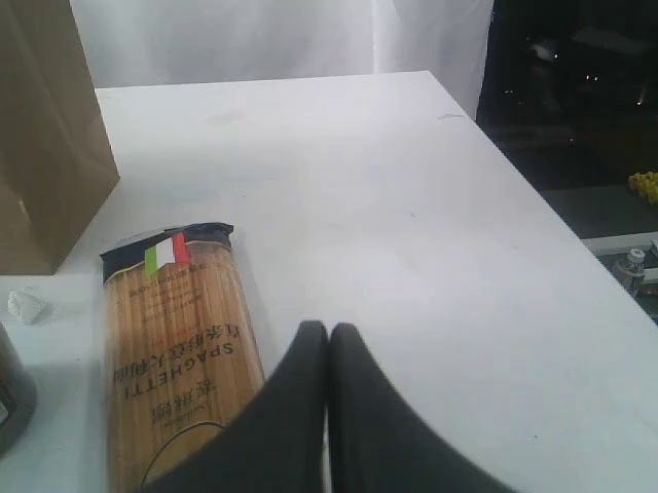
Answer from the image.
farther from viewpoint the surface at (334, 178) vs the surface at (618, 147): the surface at (618, 147)
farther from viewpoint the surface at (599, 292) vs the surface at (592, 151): the surface at (592, 151)
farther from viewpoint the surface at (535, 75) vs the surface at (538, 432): the surface at (535, 75)
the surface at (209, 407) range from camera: 256 millimetres
